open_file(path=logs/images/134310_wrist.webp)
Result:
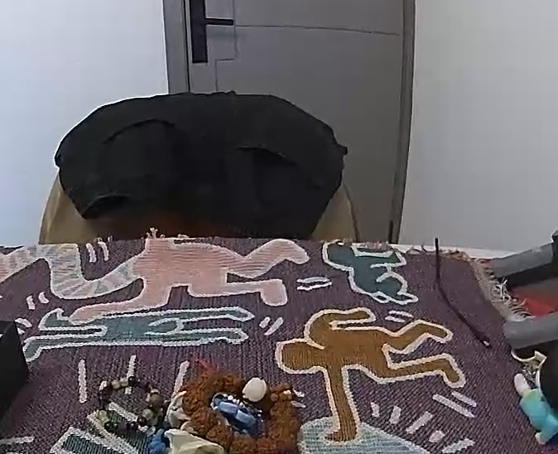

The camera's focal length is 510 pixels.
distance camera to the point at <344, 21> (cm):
174
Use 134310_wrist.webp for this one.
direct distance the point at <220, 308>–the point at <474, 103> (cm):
118
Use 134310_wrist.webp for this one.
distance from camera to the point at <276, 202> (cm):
80
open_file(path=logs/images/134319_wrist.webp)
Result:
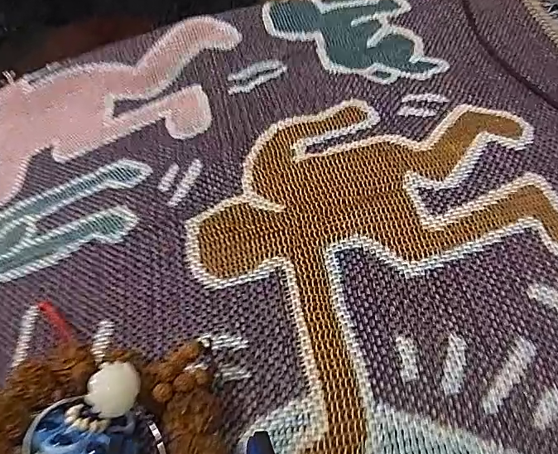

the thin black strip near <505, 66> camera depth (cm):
29
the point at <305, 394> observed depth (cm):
17
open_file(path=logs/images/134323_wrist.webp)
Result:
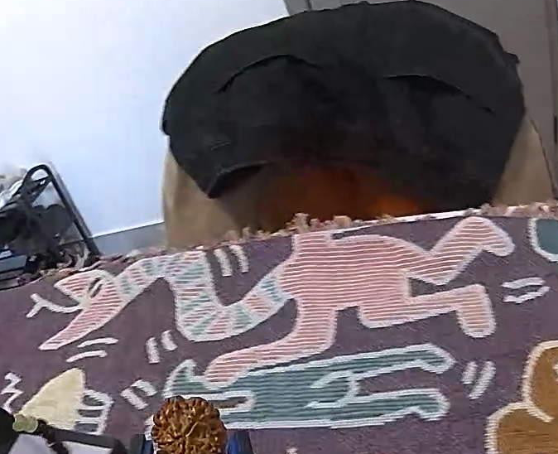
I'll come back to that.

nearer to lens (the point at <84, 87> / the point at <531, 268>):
point at <531, 268>
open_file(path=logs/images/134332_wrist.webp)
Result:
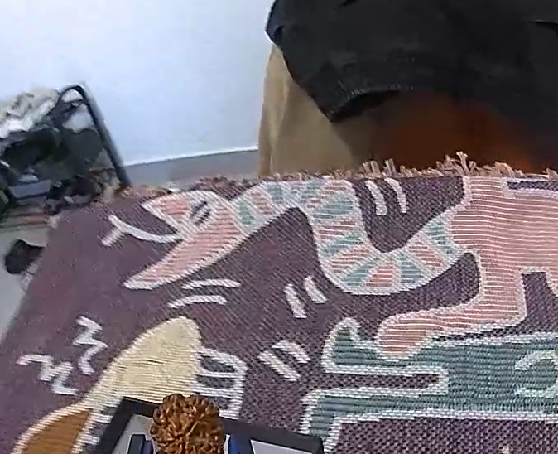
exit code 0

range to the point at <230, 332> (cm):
34
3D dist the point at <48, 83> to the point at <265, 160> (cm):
148
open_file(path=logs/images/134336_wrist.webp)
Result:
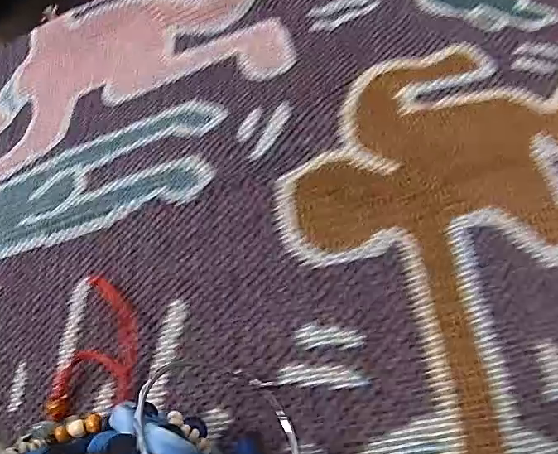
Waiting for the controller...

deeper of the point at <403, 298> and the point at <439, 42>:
point at <439, 42>
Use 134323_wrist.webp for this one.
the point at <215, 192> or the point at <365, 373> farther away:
point at <215, 192>
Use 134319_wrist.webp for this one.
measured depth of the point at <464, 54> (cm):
30
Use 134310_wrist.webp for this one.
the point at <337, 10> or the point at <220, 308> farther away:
point at <337, 10>
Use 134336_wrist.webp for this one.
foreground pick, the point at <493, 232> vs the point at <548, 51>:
point at <493, 232>
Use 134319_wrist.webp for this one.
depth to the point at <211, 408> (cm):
16
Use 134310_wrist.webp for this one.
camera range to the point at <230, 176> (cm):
82
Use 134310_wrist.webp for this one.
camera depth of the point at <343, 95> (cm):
185
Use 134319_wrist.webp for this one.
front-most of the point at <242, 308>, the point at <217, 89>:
point at <242, 308>
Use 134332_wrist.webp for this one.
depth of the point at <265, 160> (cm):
60
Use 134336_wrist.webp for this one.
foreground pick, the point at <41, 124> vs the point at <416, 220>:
point at <416, 220>
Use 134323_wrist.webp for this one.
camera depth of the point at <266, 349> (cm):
40
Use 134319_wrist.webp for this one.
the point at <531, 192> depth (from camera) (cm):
22
